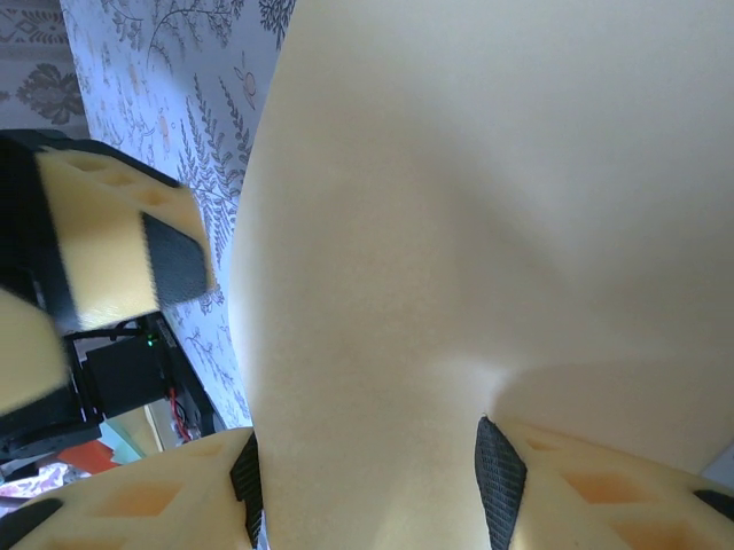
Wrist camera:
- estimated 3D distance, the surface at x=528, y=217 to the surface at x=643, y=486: 4.4 centimeters
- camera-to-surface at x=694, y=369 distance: 6.3 centimeters
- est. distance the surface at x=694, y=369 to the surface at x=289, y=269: 9.9 centimeters
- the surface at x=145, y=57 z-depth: 24.7 centimeters
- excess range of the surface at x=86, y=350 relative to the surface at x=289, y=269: 24.9 centimeters
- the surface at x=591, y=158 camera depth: 6.7 centimeters
